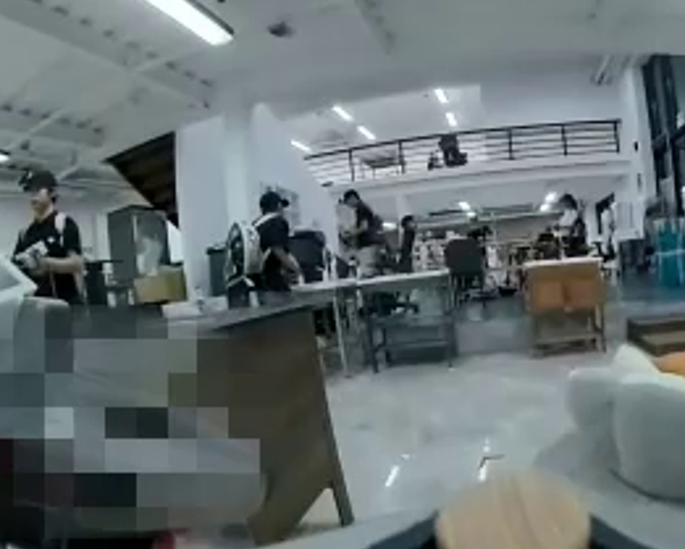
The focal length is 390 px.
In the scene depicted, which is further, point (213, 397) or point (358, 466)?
point (358, 466)

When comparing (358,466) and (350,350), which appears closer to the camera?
(358,466)

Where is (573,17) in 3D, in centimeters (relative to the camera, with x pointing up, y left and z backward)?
(235.9, -178.3, -274.1)

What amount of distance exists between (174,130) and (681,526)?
5.244 meters

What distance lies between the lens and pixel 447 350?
3348 mm

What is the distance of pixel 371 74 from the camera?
3.790 m

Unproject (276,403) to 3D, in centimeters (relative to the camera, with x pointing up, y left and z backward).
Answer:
(-33.2, 18.5, -106.3)

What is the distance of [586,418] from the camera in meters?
1.102

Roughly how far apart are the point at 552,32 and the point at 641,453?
3570 mm

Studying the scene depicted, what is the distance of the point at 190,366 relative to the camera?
0.861m

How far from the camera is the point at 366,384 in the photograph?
3112 mm

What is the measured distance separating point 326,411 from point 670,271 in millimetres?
4844

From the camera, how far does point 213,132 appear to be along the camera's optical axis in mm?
4442

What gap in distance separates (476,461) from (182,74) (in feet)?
13.576

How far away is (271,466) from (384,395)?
185.1cm

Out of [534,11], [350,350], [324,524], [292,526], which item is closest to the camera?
[292,526]

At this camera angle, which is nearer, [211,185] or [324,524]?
[324,524]

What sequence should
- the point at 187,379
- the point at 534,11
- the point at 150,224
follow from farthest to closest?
the point at 150,224, the point at 534,11, the point at 187,379

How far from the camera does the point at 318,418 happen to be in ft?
4.133

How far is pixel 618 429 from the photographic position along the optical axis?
0.893m

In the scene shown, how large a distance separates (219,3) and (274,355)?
2.926m

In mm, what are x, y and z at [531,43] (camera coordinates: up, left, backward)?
(2150, -1508, -3023)

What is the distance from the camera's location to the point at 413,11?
9.845 ft
